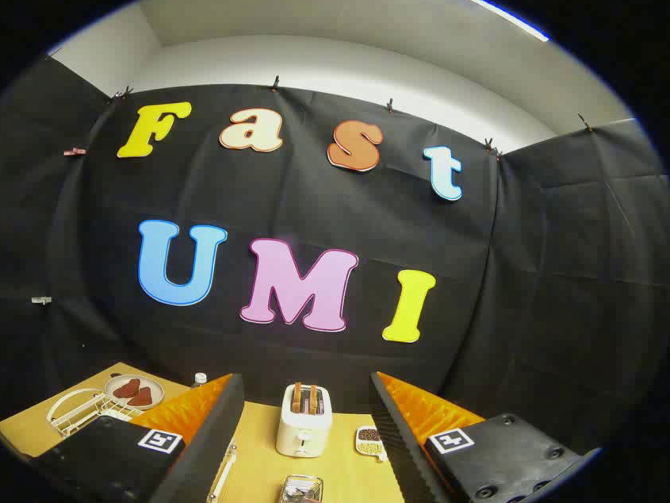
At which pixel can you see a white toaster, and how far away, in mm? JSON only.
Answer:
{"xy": [304, 423], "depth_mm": 448}

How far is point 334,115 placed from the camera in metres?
0.882

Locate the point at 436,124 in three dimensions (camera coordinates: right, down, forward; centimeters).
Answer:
(46.1, -65.4, 96.8)

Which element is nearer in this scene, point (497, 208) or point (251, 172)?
point (251, 172)

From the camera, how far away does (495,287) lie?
0.914 m

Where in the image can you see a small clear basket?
(300,494)

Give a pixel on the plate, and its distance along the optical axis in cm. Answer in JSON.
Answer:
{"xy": [134, 390], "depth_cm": 49.2}

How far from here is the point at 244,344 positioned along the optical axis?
0.760 m

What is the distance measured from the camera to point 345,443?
1.753 ft

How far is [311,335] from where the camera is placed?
805 mm

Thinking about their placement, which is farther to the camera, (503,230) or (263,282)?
(503,230)

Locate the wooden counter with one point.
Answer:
(345,494)

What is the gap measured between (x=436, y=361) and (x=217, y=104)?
4.804 ft

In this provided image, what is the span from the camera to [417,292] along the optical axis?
2.903 feet

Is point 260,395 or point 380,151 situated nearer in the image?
point 260,395

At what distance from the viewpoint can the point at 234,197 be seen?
0.793m

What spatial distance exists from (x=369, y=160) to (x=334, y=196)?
212 mm

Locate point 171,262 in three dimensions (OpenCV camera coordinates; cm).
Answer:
(-53.4, 2.9, 73.5)

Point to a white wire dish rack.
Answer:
[77, 411]

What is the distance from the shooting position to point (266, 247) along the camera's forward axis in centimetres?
79.9

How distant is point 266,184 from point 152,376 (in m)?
0.876

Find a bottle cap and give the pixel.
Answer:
[201,378]

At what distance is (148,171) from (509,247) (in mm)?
1440
